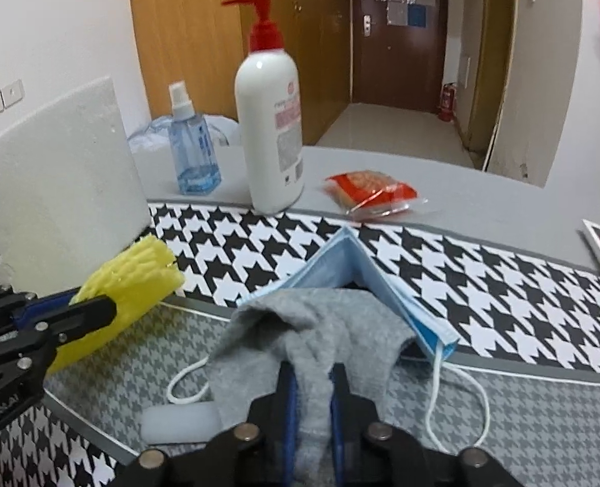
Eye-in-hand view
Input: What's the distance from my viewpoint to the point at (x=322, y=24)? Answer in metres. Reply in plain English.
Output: 2.0 m or so.
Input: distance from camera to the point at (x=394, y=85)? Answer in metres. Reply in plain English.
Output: Estimated at 3.2 m.
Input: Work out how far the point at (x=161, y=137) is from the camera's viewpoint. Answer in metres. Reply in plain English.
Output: About 1.3 m from the camera.
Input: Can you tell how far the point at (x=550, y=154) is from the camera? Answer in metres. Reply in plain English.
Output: Around 0.9 m.
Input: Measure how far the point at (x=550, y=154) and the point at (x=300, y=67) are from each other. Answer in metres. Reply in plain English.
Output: Roughly 1.5 m.
